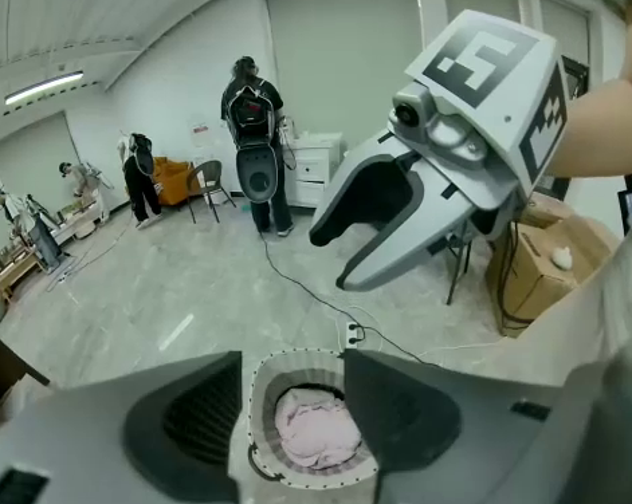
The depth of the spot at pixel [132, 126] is 273 centimetres.
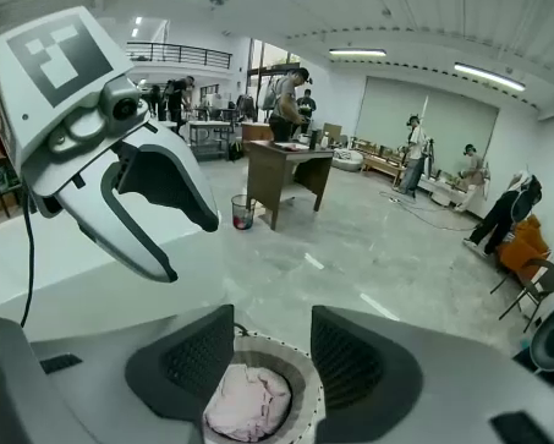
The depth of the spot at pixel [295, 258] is 151 centimetres.
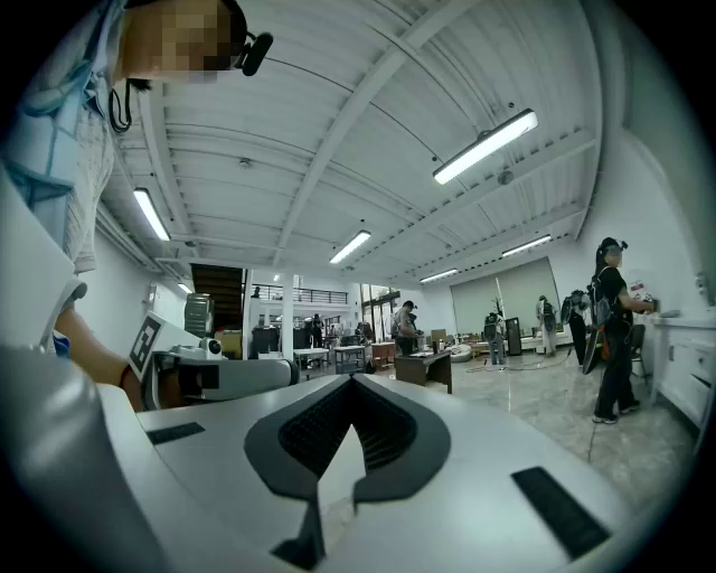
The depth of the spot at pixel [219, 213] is 204 centimetres.
